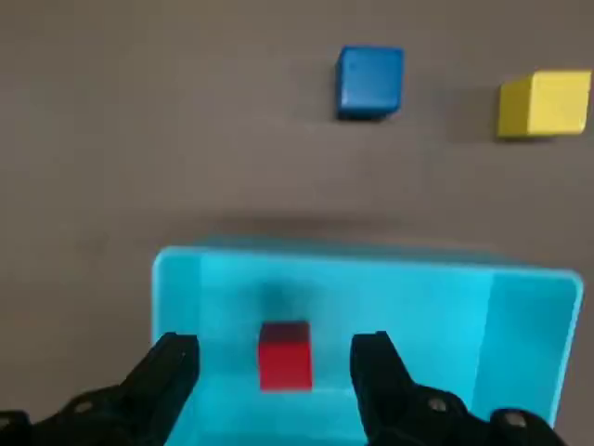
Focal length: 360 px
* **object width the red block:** 4.8 centimetres
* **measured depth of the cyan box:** 32.9 centimetres
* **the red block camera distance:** 31.8 centimetres
